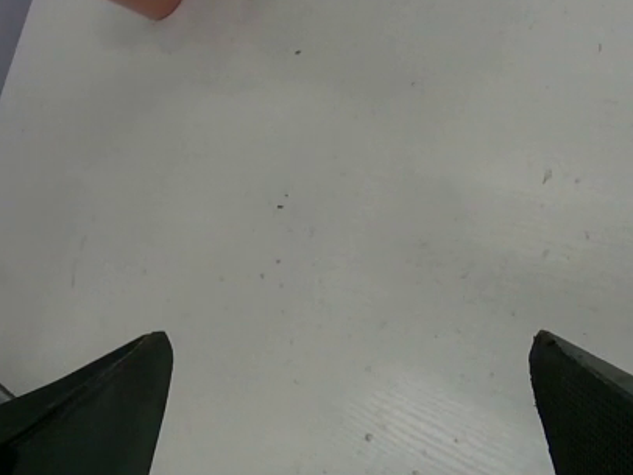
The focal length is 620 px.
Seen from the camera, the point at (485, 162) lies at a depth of 307 mm.
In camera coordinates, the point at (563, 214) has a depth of 276 mm.
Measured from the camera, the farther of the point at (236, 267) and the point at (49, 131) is the point at (49, 131).
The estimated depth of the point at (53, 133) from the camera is 607 mm.
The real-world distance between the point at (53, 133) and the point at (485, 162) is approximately 456 mm.
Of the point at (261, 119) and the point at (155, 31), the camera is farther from the point at (155, 31).
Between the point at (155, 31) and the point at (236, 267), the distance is 246 mm.
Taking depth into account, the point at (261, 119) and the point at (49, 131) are 296 mm apart.
